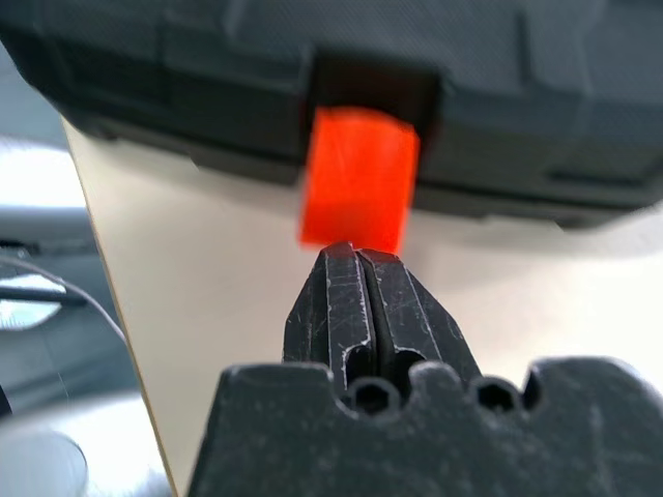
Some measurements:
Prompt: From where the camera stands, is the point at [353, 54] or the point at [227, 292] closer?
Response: The point at [353, 54]

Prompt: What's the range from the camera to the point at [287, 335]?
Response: 6.9 centimetres

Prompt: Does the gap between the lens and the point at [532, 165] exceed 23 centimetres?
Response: No

